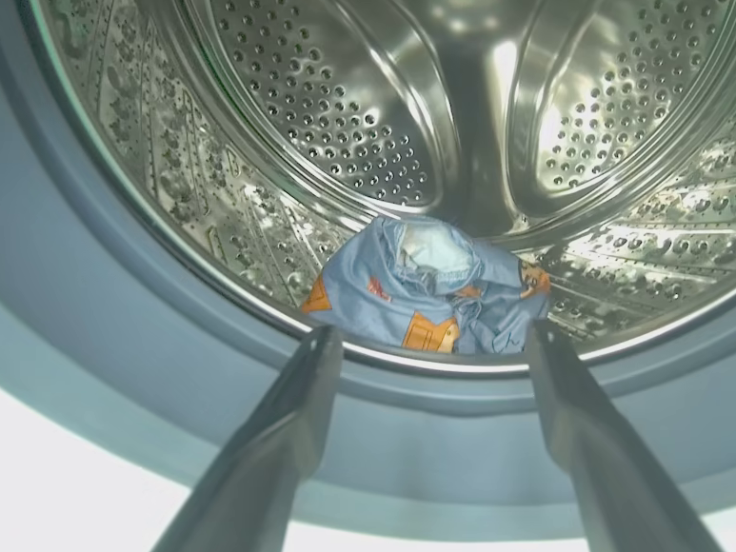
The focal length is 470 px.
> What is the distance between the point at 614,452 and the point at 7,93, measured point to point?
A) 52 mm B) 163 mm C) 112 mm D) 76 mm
B)
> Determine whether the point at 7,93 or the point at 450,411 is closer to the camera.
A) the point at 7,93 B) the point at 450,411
A)
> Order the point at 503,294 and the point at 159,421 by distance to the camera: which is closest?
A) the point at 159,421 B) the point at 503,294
A)
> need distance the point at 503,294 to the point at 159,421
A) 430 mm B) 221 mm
B)
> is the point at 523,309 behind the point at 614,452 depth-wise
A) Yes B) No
A)
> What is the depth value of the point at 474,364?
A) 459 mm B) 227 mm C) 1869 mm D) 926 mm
B)
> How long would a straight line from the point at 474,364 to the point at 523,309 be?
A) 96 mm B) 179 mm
A)
